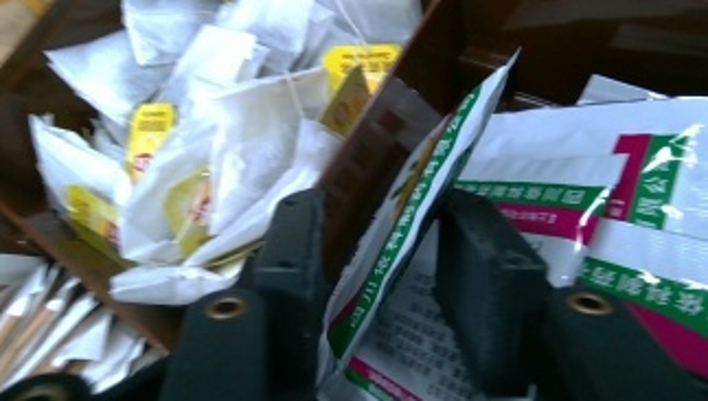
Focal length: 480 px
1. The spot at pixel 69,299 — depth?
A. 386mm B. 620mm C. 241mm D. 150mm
D
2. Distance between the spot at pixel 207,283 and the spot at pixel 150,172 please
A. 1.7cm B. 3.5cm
B
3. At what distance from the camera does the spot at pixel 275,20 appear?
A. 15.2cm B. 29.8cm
A
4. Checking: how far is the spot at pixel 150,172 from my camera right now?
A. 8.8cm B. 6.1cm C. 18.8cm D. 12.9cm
D
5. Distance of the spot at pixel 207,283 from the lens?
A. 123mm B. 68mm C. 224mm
A
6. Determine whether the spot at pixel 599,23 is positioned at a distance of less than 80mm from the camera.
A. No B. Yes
A
